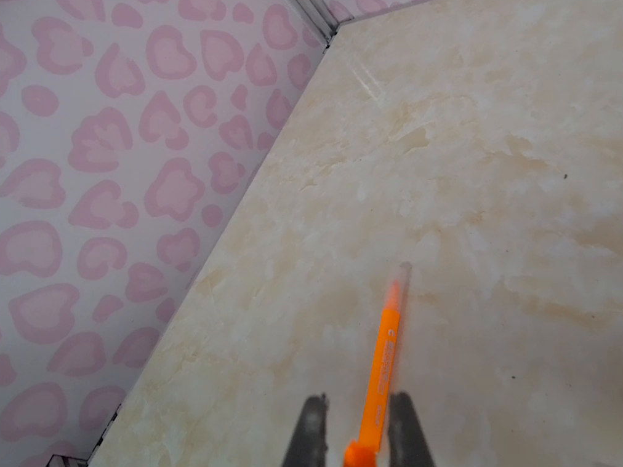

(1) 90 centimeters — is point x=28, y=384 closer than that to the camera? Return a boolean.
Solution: true
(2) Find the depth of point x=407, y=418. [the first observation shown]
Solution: about 8.8 centimeters
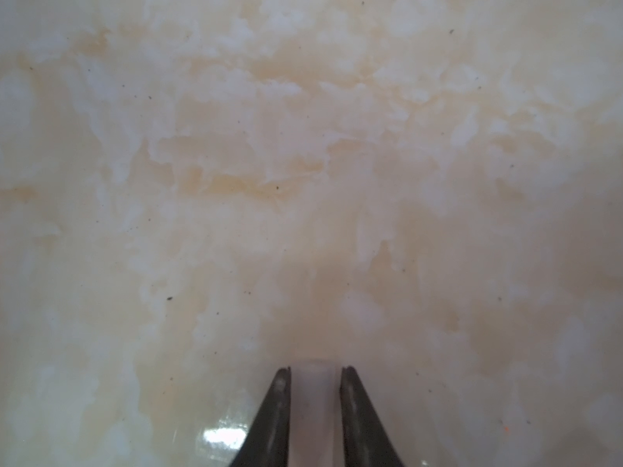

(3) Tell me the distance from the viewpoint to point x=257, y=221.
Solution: about 10.8 centimeters
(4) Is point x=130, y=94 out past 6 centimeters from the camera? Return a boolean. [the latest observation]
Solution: true
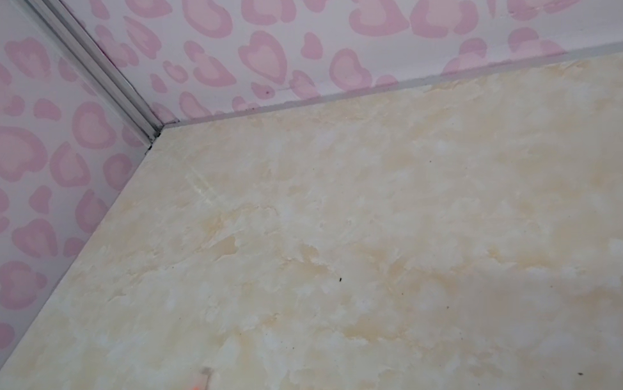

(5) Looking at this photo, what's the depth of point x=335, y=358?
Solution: about 33.8 centimeters
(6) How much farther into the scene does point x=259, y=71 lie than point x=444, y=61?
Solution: about 12.4 centimeters
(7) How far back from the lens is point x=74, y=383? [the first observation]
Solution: about 61.3 centimeters
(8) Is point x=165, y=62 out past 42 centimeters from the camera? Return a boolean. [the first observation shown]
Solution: true
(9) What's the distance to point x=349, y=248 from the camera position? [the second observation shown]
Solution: about 10.4 centimeters
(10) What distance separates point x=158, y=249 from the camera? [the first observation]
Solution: about 64.6 centimeters
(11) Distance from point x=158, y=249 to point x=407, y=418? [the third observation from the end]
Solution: about 60.9 centimeters
